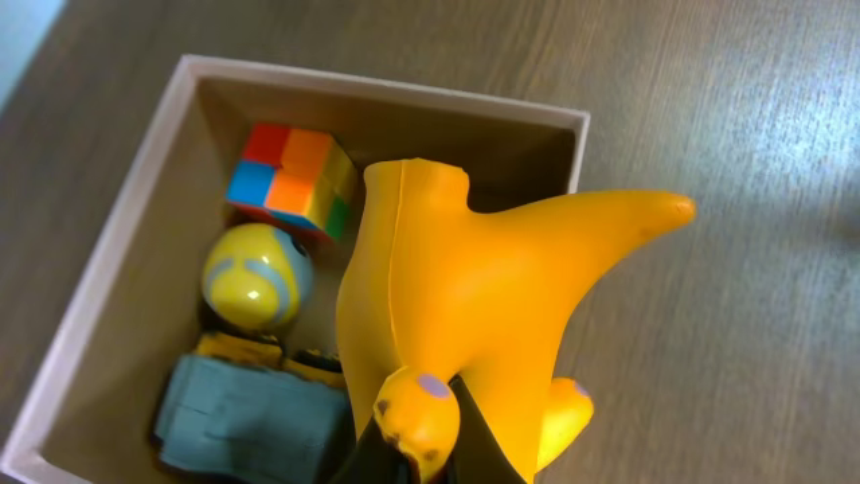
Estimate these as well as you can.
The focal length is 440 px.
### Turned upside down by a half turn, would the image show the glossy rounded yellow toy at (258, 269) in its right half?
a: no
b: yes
b: yes

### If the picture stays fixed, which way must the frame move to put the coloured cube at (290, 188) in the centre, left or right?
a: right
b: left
b: left

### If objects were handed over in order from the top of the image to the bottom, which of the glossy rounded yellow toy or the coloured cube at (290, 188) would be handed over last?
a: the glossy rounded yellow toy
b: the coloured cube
a: the glossy rounded yellow toy

